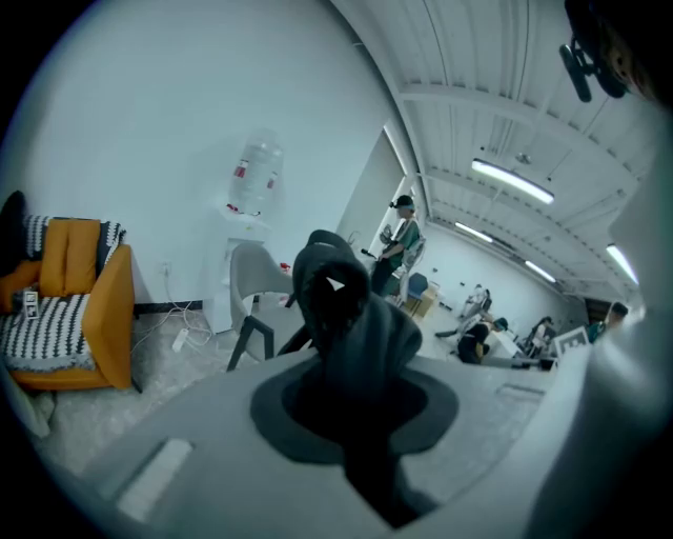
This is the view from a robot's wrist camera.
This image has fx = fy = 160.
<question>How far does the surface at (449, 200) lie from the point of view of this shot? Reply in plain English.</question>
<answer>About 11.8 feet from the camera.</answer>
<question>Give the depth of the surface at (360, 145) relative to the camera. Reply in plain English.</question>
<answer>4.8 feet, roughly.</answer>
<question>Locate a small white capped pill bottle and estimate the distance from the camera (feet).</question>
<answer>This photo doesn't show any small white capped pill bottle.</answer>
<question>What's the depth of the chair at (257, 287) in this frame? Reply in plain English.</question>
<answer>Roughly 2.7 feet from the viewpoint.</answer>
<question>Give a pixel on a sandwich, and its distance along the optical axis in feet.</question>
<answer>I can't see the sandwich here.</answer>
